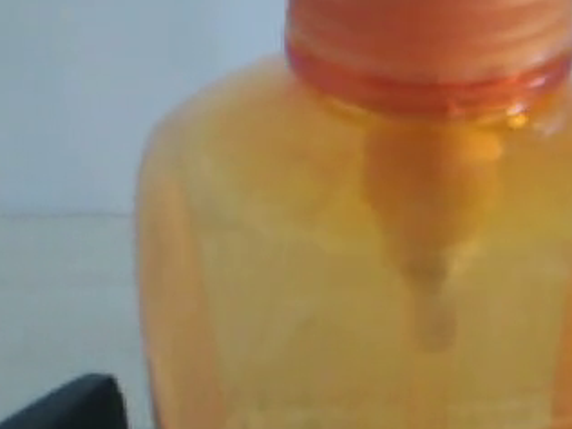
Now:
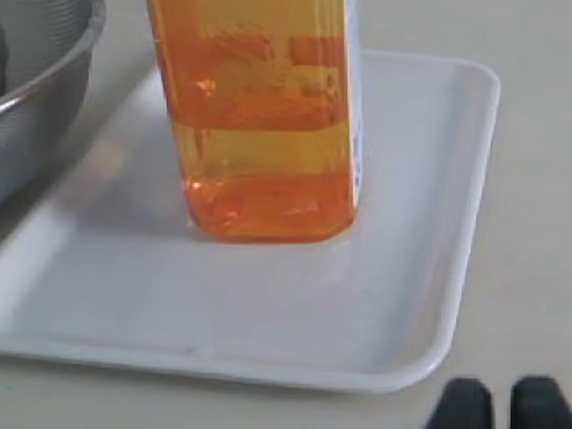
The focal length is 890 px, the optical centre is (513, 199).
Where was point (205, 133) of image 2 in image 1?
out of view
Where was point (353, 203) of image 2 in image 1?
out of view
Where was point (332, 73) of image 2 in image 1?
out of view
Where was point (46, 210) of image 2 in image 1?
out of view
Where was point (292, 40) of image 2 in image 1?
out of view
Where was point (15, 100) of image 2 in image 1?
out of view
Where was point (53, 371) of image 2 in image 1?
out of view
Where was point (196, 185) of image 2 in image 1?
out of view
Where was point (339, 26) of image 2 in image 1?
out of view
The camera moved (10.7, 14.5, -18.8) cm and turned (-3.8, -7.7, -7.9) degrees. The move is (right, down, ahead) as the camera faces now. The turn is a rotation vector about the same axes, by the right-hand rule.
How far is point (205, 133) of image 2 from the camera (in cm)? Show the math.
In image 1: out of view, so can't triangulate
Depth by eye ≈ 36.0 cm
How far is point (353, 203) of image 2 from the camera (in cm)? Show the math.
In image 1: out of view, so can't triangulate
Depth by eye ≈ 40.4 cm
